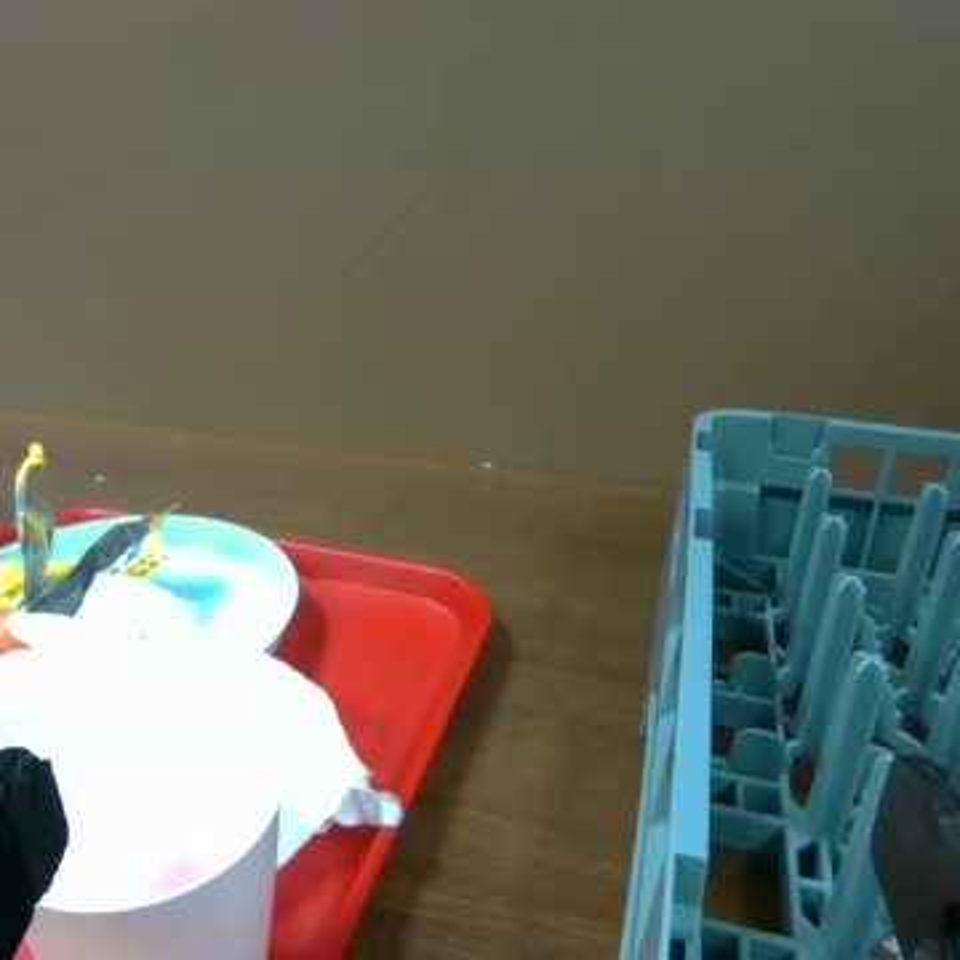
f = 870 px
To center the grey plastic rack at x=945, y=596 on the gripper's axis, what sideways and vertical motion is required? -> right 20.8cm, down 13.0cm
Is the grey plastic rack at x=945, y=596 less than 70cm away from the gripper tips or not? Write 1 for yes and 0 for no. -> 1
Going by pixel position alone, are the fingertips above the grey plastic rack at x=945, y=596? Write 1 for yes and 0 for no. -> 0
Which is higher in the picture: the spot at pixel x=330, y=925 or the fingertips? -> the fingertips
